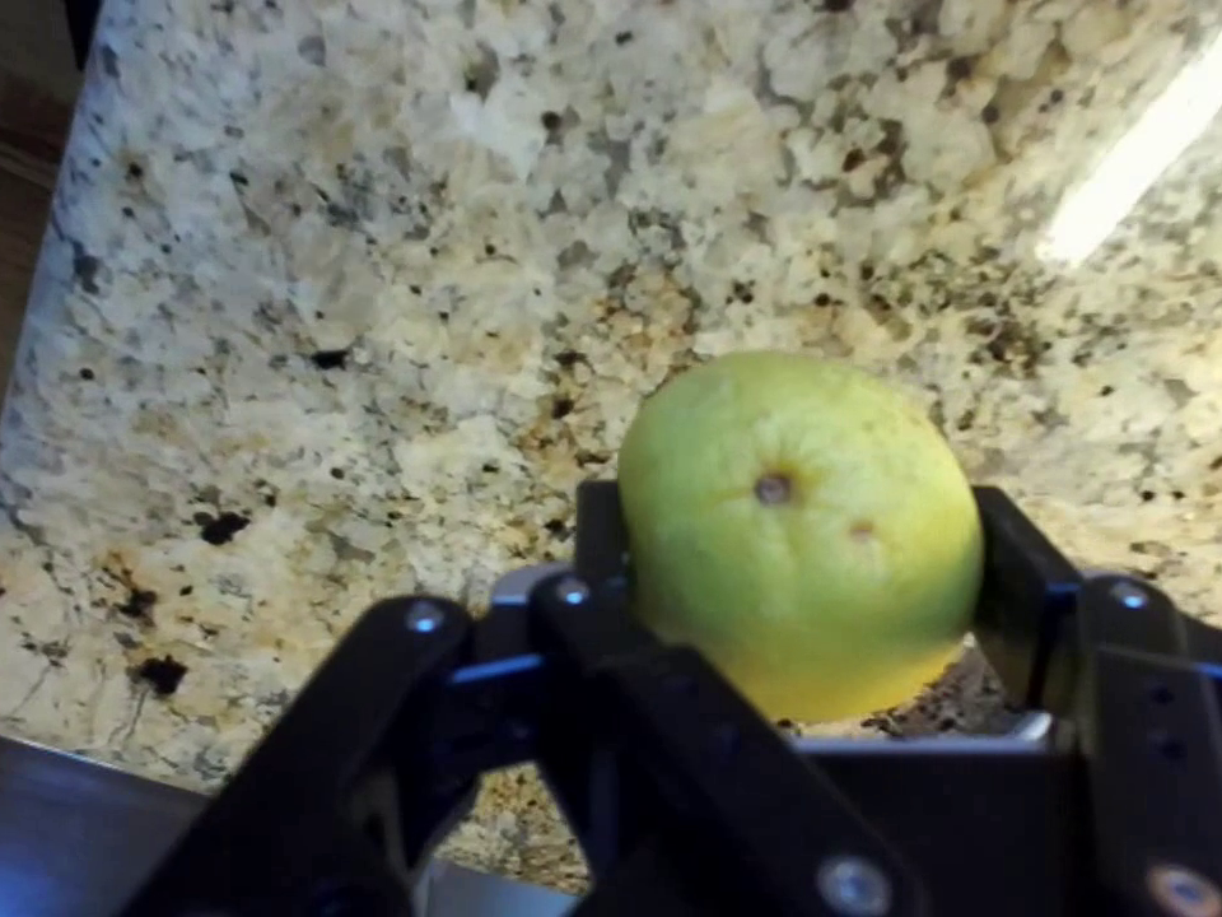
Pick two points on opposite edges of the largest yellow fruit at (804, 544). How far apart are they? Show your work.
Actual size ≈ 6.0 cm
Edges: (779, 353), (828, 719)
Size in pixels = √((828 − 779)² + (719 − 353)²) = 369 px
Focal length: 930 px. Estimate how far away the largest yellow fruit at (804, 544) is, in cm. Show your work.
Depth = focal length × actual size / size in pixels = 930 × 6.0 / 369 = 15.1 cm
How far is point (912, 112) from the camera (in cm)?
24.4
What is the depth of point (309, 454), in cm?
29.5
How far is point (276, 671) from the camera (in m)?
0.349
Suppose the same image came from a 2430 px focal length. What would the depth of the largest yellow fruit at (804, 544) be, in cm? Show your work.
Depth = focal length × actual size / size in pixels = 2430 × 6.0 / 369 = 39.5 cm
